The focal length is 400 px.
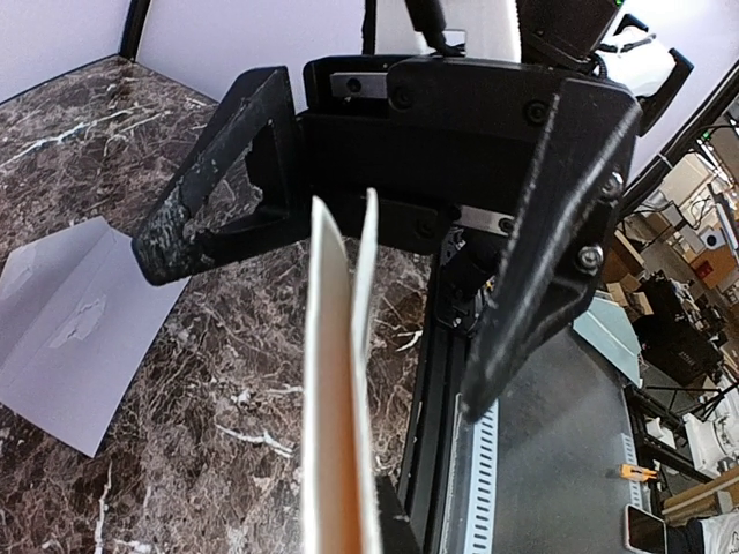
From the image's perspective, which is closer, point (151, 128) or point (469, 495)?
point (469, 495)

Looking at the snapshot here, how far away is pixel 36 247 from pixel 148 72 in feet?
1.509

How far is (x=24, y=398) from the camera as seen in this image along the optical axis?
0.743 ft

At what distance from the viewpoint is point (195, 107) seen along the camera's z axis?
1.922 feet

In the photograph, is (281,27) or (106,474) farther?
(281,27)

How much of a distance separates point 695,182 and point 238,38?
491.2cm

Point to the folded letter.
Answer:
[341, 404]

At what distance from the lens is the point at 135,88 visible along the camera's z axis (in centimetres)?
54.4

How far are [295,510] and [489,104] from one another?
0.319 meters

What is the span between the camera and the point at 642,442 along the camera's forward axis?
0.569 m

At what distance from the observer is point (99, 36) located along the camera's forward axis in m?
0.538

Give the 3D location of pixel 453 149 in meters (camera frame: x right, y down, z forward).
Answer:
(0.030, -0.041, 0.120)

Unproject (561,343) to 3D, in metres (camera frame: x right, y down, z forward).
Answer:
(0.368, 0.118, 0.655)

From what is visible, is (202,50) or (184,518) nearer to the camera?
(184,518)

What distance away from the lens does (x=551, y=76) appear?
8.6 cm

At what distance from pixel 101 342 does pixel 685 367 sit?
410.6 centimetres

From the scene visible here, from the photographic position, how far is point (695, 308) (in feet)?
8.962

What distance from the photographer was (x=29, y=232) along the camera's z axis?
1.020ft
